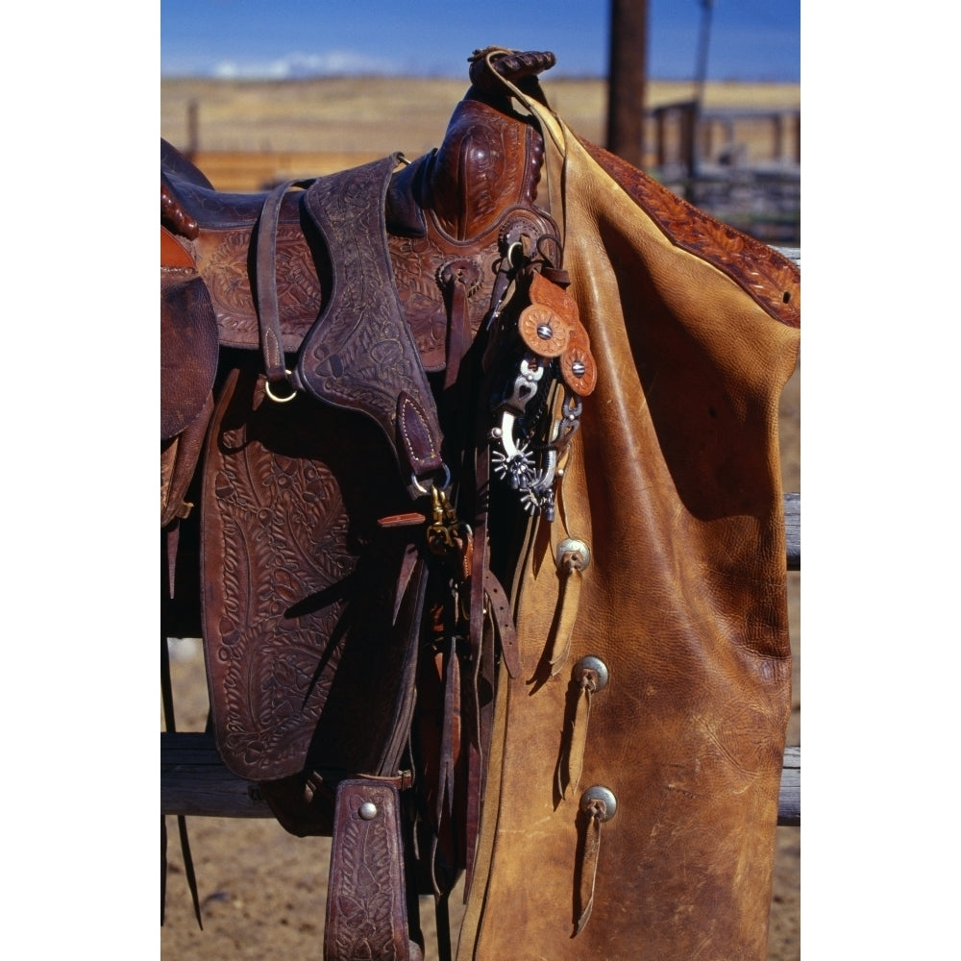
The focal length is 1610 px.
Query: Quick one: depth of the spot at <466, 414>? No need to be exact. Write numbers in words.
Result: Five feet
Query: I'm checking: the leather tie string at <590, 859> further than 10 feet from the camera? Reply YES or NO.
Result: NO
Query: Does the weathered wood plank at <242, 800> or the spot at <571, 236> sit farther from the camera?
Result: The weathered wood plank at <242, 800>
